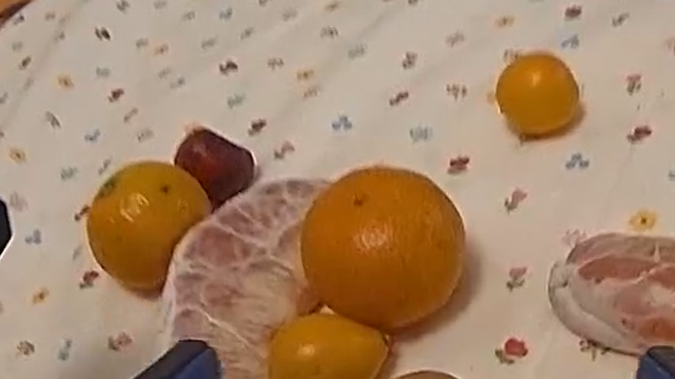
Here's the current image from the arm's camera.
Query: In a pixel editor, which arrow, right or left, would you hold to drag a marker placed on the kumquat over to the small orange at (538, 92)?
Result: right
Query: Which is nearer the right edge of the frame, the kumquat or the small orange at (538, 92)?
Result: the small orange
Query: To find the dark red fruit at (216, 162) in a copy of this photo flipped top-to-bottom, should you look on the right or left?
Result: left
